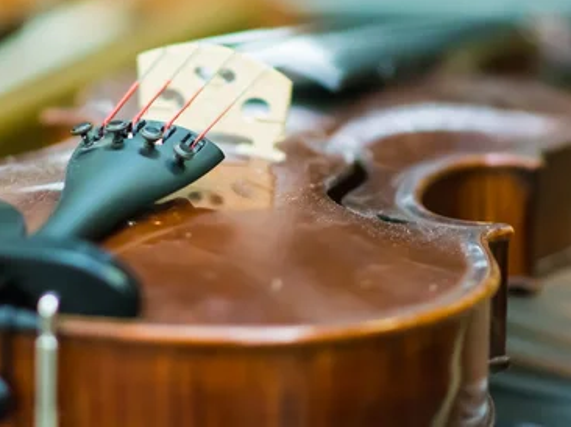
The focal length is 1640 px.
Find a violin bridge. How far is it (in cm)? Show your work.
Location: (217, 94)
Edge pixels: (138, 63), (286, 123)
Size in the image = √((286 − 138)² + (123 − 63)²) = 160 px
Real size ≈ 3.9 cm
Distance = focal length × real size ÷ size in the image = 1640 × 3.9 ÷ 160 = 40.0 cm
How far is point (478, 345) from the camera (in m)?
0.33
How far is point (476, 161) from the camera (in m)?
0.44
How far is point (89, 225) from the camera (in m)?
0.33
